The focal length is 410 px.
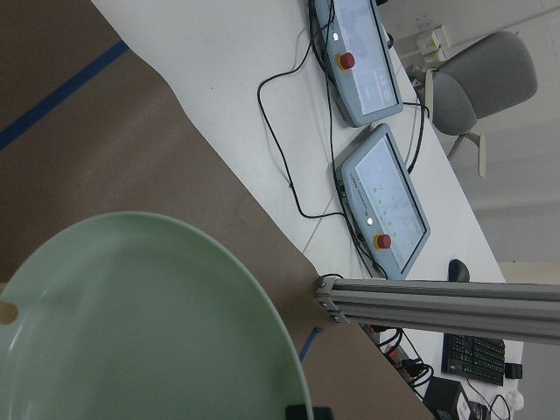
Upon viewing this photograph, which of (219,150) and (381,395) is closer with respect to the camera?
(219,150)

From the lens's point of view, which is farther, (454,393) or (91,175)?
(454,393)

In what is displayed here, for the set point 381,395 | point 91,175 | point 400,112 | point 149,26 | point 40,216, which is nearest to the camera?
point 40,216

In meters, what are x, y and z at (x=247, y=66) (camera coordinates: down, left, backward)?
(-0.230, 0.052, -0.643)

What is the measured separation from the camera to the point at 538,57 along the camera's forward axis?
209.0cm

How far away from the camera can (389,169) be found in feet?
2.867

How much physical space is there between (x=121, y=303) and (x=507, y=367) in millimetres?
1543

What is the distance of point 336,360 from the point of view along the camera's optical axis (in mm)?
565

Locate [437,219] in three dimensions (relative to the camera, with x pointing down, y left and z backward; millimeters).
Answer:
(18, -419, -1089)

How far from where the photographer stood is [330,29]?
75.9 cm

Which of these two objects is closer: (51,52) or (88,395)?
(88,395)

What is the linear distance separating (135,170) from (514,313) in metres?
0.381

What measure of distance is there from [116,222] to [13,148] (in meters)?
0.165

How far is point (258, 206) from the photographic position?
1.605 ft

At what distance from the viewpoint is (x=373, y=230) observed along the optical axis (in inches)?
31.46

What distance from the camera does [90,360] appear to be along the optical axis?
0.215 metres

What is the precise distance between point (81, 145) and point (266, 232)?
22.7 centimetres

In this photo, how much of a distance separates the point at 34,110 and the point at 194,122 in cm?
25.3

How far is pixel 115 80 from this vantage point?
1.233 feet

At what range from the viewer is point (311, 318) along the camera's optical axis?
0.537m

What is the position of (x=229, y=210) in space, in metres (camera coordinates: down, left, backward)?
(-0.002, 0.057, -0.457)

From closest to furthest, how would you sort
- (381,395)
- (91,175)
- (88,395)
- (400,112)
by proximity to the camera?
(88,395), (91,175), (381,395), (400,112)

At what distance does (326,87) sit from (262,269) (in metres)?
0.449
